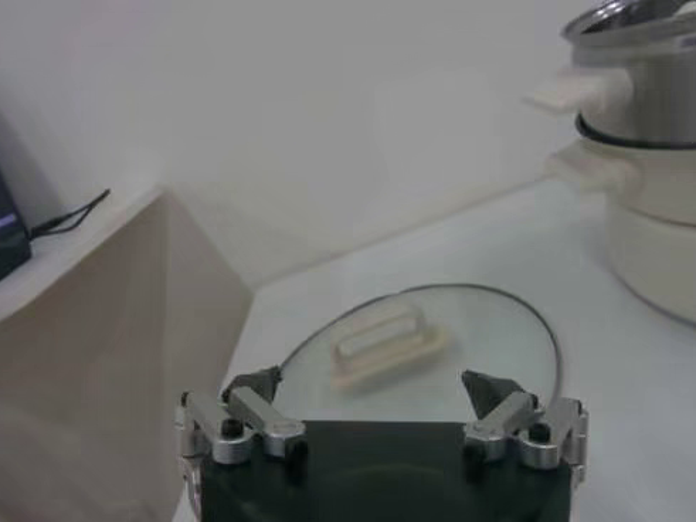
Distance of the spot at pixel (143,74) from the lens? Use m.
Answer:
0.607 m
What is the depth value of the spot at pixel (489,148)? Use m.
Answer:
0.642 m
Now find how far the spot at pixel (243,29) is from the spot at pixel (445,54). Use m.
Answer:
0.258 m
Is the spot at pixel (445,54) out past 0.9 m from the camera? (yes/no)
Answer:
No
Work out how far the spot at pixel (271,187) is from the camera's viewpoint. Use m.
Answer:
0.667 m
need distance the spot at pixel (374,131) to the spot at pixel (143,74)
Use m.
Answer:
0.310 m
In this image, is the spot at pixel (211,328) over 0.3 m away from the camera? (yes/no)
Answer:
Yes
What's the distance to the spot at pixel (374,131) from the camera position? Use m.
Answer:
0.634 m
